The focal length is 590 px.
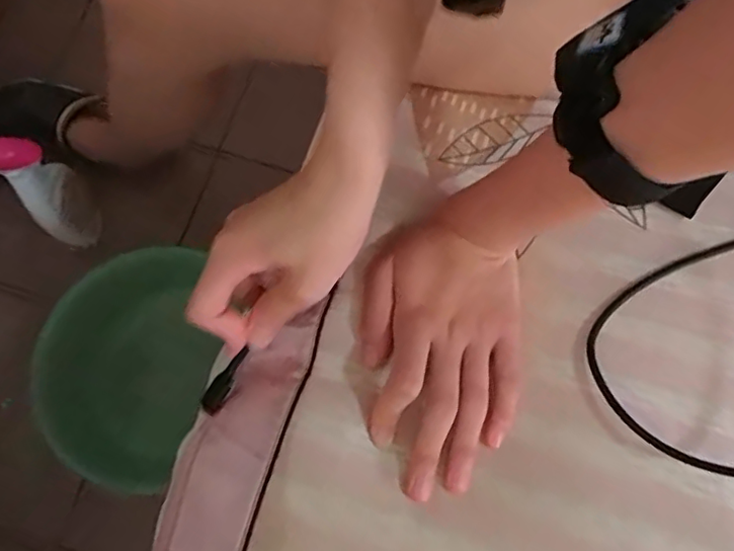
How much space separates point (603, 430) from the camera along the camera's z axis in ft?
1.120

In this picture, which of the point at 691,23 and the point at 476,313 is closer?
the point at 691,23

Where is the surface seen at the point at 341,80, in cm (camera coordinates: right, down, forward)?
(-1.2, -9.3, 28.0)

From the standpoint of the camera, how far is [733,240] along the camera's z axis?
37.4 cm

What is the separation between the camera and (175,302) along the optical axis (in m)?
0.783

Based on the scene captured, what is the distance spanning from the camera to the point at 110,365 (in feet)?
2.406

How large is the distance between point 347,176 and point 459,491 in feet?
0.603

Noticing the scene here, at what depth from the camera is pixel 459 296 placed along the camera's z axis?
351 mm

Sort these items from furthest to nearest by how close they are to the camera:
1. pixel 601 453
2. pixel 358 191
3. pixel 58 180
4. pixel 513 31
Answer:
pixel 58 180 > pixel 513 31 > pixel 601 453 > pixel 358 191

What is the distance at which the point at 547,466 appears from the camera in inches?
13.15

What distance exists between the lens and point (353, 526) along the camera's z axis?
1.049 feet

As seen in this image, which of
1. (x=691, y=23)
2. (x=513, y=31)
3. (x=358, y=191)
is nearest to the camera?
(x=691, y=23)

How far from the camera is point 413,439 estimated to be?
0.333m

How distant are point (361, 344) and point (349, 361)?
12mm

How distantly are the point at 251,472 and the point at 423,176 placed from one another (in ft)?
0.720

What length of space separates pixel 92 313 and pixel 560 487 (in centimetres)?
60.4

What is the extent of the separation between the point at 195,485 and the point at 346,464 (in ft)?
0.280

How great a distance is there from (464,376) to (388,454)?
6.2 centimetres

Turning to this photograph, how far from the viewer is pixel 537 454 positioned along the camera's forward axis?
33.7 centimetres

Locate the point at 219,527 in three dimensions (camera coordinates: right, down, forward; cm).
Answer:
(-8.0, 13.6, 31.7)

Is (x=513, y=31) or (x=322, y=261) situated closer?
(x=322, y=261)

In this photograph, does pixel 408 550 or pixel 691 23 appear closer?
pixel 691 23

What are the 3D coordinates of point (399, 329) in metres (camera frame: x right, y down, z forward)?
(0.019, 0.032, 0.351)
